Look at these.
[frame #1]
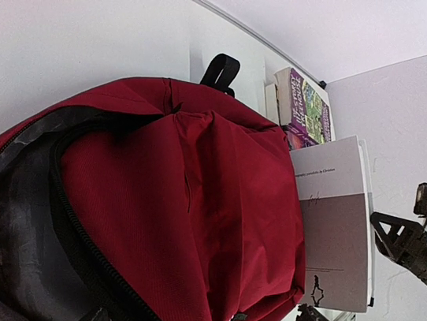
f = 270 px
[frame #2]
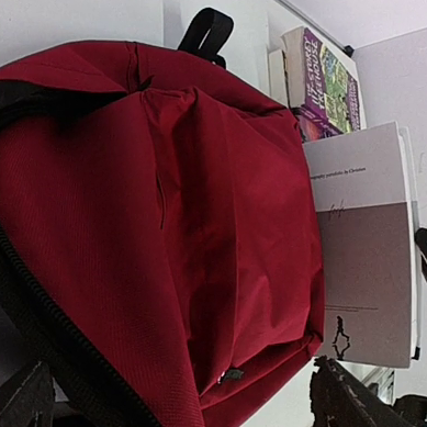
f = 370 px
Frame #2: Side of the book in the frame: right.
